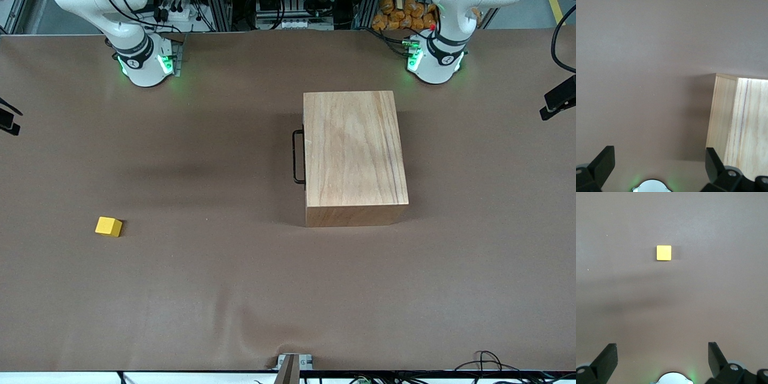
Laterally, the box near (757, 128) lies away from the gripper tips by 27 centimetres right.
Projected onto the approach axis, the distance from the fingertips to the box near (757, 128) comes to 30 centimetres.
